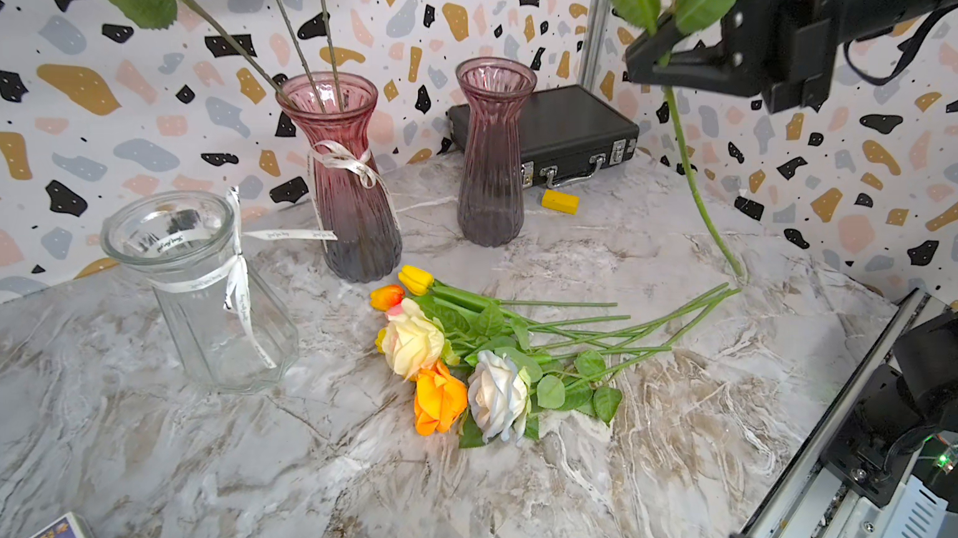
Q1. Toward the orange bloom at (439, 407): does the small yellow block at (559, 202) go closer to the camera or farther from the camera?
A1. Closer

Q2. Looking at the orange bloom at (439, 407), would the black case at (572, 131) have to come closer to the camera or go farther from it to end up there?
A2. Closer

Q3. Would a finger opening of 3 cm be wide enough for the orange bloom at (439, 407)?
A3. No

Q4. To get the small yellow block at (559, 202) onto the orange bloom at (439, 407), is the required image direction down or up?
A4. Down

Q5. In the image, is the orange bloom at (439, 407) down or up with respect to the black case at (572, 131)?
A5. Down

